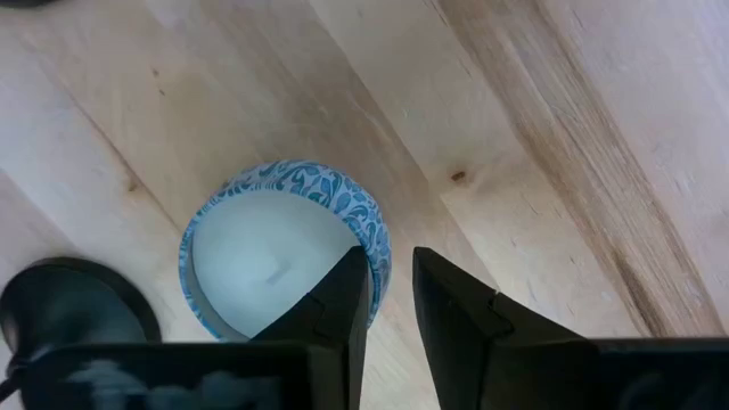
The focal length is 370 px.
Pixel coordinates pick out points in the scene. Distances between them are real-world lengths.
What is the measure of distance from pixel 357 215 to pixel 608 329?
106 millimetres

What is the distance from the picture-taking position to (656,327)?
0.445 ft

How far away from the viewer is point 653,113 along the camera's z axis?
11.3 centimetres

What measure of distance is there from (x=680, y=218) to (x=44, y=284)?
23.8 centimetres

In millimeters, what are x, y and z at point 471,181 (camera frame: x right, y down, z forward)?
(37, -8, 126)

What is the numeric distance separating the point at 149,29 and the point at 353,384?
125 millimetres

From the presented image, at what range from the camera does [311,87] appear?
121mm

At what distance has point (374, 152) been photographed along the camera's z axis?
0.126 meters

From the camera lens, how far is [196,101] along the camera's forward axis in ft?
0.416

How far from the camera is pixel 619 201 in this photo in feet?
0.401

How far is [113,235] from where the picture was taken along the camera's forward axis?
0.148 meters

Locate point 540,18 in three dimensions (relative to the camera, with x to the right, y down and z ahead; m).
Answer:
(0.052, -0.054, 0.108)

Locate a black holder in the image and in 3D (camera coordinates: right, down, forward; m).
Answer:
[68,302], at (-0.119, 0.040, 0.150)

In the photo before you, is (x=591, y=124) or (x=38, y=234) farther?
(x=38, y=234)

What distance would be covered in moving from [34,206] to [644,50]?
0.222 m

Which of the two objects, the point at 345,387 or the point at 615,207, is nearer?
the point at 345,387

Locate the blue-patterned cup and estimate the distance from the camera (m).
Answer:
(268,251), 0.134 m

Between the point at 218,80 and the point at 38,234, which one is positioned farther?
the point at 38,234

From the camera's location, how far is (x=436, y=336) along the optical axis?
0.279 feet
